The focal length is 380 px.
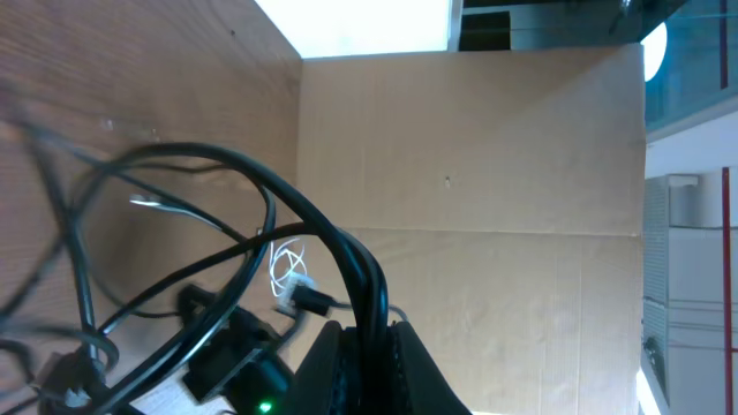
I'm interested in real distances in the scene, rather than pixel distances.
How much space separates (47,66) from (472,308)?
801 millimetres

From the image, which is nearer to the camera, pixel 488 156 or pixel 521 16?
pixel 488 156

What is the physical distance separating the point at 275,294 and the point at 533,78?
2.399ft

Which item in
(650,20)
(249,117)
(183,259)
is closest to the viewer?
(183,259)

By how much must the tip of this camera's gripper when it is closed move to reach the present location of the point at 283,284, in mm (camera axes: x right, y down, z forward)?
(-199, 137, 747)

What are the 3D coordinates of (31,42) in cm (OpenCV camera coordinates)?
(-28.7, -14.0, 31.3)

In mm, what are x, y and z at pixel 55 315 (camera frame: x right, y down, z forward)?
(-288, 98, 338)

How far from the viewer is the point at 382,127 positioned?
2.874ft

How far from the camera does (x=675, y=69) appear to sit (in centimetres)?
261.5

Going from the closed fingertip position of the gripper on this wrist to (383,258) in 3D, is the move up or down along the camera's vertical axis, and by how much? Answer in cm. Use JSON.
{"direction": "down", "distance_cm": 8.4}

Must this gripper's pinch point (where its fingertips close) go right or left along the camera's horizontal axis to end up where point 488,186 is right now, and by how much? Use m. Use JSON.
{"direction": "right", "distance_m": 0.259}

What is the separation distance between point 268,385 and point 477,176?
65.2 cm

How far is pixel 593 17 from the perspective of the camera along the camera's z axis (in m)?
3.054

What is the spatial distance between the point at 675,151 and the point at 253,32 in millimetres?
2199

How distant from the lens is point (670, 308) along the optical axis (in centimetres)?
268.8

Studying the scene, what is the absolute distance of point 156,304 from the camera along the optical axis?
46.2 cm

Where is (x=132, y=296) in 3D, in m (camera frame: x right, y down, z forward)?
(-0.274, 0.101, 0.423)

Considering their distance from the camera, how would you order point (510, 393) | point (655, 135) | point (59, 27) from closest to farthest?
point (59, 27) < point (510, 393) < point (655, 135)

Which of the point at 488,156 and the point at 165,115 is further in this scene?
the point at 488,156

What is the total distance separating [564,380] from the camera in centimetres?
80.3

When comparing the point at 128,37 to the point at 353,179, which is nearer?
the point at 128,37

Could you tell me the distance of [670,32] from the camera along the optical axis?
2625mm

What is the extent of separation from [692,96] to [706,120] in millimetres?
1618

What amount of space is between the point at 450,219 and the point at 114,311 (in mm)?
642

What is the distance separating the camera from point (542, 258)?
810 mm

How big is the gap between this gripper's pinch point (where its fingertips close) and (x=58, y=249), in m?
0.375

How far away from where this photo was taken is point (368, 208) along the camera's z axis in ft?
2.887
